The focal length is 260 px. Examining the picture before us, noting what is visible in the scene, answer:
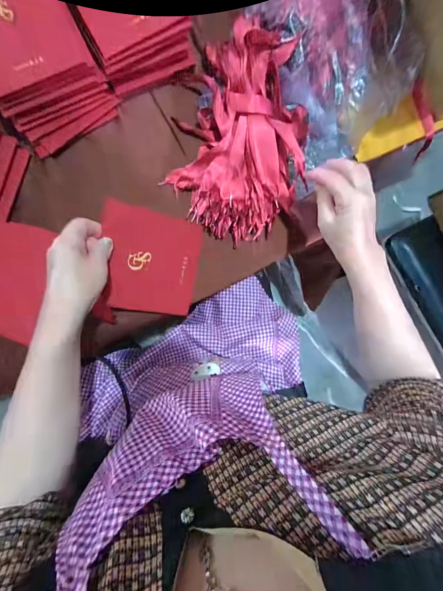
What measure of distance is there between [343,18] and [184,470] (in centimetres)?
63.3

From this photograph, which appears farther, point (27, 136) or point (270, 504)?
point (27, 136)

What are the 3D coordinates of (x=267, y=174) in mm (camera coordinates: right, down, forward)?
(71, -186, 404)

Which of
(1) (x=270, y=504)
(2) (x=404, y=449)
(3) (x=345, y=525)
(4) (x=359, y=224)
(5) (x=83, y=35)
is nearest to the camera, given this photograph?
(3) (x=345, y=525)

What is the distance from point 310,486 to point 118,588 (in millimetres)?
133

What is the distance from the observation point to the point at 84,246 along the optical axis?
1.002ft

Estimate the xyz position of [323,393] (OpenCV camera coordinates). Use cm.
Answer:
(34.1, 32.8, 88.0)

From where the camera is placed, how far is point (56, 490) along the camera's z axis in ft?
0.89

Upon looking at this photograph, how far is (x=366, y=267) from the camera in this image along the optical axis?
1.088 feet

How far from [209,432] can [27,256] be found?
1.174 ft

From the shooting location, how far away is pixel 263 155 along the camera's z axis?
1.293 ft

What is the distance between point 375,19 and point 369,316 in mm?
510

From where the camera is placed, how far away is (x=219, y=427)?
8.92 inches

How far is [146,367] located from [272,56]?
52.1cm

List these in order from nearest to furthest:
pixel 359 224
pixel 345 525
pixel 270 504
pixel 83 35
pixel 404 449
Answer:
pixel 345 525
pixel 270 504
pixel 404 449
pixel 359 224
pixel 83 35

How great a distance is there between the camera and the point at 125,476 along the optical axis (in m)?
0.23

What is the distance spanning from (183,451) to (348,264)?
0.29 meters

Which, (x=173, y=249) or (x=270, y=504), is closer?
(x=270, y=504)

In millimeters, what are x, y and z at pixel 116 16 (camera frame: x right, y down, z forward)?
(-138, -366, 346)

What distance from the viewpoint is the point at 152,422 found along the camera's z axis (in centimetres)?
28.6

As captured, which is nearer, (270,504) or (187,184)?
(270,504)

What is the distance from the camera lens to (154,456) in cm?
24.0

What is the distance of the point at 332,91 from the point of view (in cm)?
39.6
